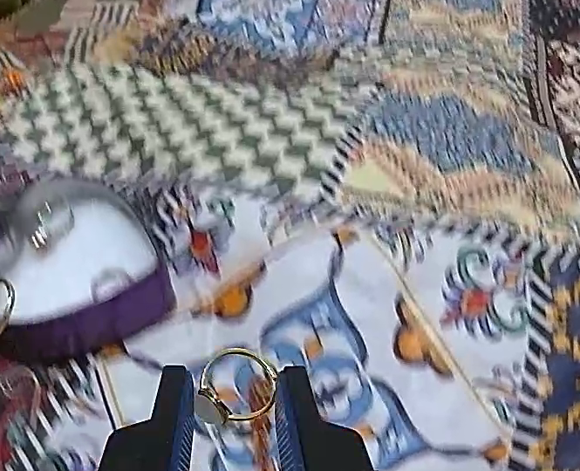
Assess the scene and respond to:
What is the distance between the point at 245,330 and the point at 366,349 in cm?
5.6

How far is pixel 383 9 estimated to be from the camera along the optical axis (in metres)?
0.60

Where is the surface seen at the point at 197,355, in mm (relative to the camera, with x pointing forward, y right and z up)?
(244, -42, -56)

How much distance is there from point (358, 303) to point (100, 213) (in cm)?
14.3

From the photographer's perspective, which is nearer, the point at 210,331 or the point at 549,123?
the point at 210,331

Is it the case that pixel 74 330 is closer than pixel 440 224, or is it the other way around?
pixel 74 330

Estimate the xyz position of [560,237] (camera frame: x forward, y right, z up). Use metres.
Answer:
(0.256, 0.141, 0.000)

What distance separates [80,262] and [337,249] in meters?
0.13

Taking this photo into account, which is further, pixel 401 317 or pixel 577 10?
pixel 577 10

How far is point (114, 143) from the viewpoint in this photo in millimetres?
337

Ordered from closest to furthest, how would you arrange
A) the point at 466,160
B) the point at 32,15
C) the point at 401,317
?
the point at 401,317
the point at 466,160
the point at 32,15

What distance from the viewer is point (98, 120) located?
353 millimetres

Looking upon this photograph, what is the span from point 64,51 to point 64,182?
77.0 centimetres

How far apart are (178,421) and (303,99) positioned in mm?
288

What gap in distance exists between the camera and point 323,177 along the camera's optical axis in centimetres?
29.1

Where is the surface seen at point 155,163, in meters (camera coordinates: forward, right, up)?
(0.310, -0.079, 0.043)

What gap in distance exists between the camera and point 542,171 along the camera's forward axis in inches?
14.04

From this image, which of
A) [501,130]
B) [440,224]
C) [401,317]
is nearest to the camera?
[401,317]

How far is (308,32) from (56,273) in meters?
0.44

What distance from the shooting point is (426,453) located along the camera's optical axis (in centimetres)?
20.6

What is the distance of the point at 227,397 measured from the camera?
0.23 meters

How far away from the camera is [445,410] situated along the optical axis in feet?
0.71

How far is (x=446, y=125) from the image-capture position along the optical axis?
35.3cm
